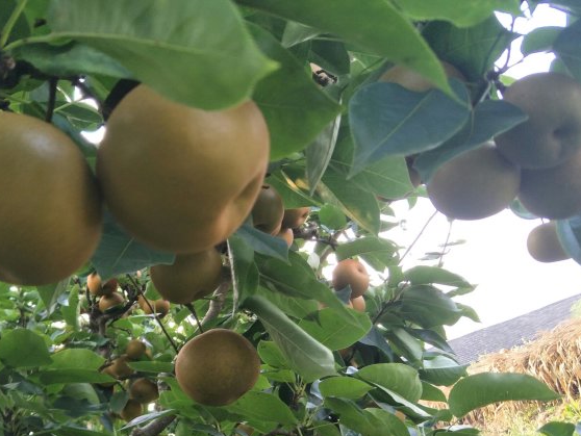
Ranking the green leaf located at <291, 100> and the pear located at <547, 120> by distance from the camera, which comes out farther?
I think the pear.
